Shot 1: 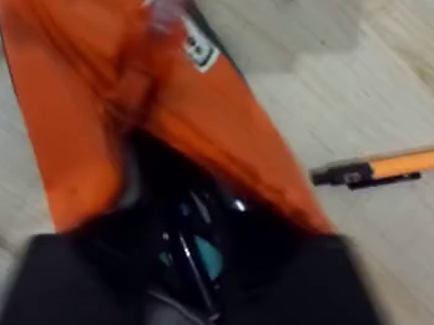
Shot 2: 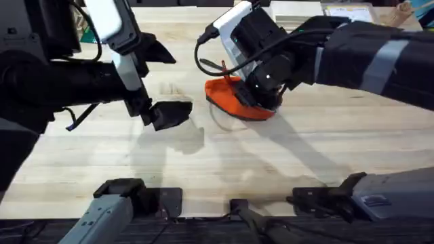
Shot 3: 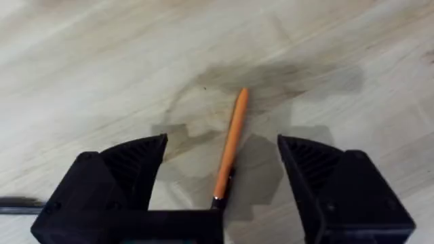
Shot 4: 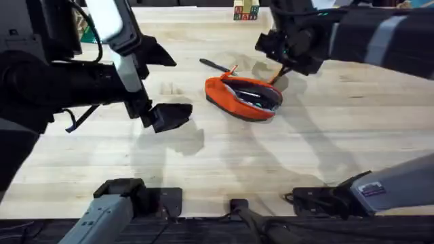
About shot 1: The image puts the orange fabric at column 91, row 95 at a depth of 0.190 m.
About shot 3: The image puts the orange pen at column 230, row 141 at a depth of 0.249 m.
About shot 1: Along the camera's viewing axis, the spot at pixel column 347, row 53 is 0.251 m out.
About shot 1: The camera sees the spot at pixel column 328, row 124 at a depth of 0.260 m.
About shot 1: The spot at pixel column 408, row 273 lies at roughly 0.299 m from the camera.
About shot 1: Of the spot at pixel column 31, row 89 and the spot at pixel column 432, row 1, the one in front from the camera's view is the spot at pixel column 31, row 89.
